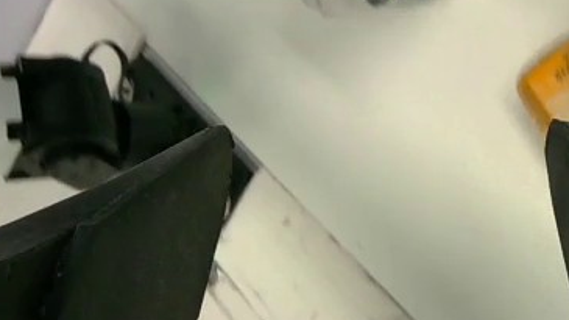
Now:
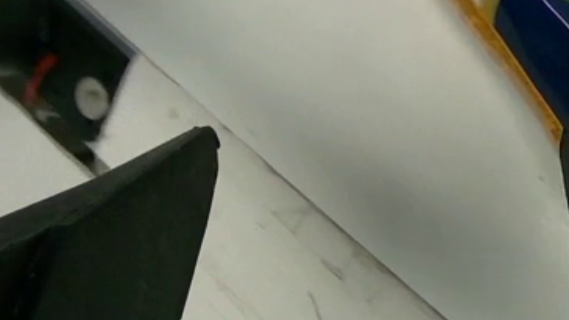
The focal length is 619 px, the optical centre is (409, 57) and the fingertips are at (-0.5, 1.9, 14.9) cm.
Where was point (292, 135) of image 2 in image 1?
[392, 247]
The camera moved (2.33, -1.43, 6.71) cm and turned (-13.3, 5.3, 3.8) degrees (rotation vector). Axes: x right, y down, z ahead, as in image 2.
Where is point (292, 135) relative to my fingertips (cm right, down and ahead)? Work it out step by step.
Same point in image 1: (392, 247)
Lens distortion: small
Corrected for the turn = (392, 247) rotated by (13.3, -5.3, -3.8) degrees = (344, 101)
Shift in x = 344 − 292 = 52 px
Pixels from centre = 344 − 409 = -65 px
Depth = (focal length × move right − pixels from centre × move ahead) ÷ shift = (619 × 2.33 − (-65) × 6.71) ÷ 52 = (1442.27 − (-436.15)) ÷ 52 = 1878.42 ÷ 52 = 36.1 cm
Right of the camera = (x − centre x) × depth ÷ focal length = (292 − 409) × 36.1 ÷ 619 = -6.8 cm
Down from the camera = (y − centre y) × depth ÷ focal length = (135 − 57) × 36.1 ÷ 619 = 4.5 cm
Offset = (right, down, depth) − fingertips = (-6.8, 4.5, 36.1) − (-0.5, 1.9, 14.9) = (-6.3, 2.6, 21.2) cm
Would the fingertips close on that exact spot? no
